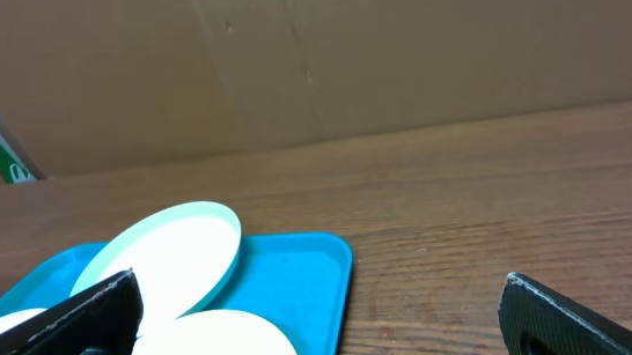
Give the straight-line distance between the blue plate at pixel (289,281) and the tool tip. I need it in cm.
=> 28.5 cm
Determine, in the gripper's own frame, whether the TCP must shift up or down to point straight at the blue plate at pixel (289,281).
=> down
